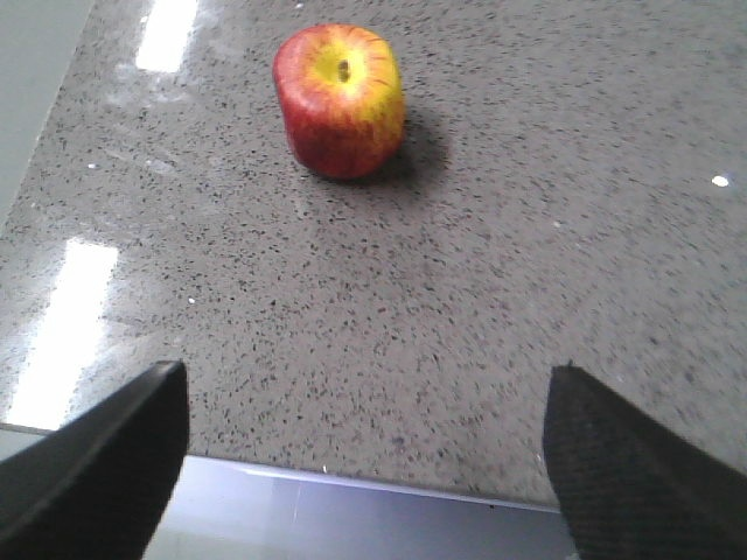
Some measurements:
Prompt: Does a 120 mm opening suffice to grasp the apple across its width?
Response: yes

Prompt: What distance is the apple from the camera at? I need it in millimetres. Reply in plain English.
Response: The apple sits 278 mm from the camera.

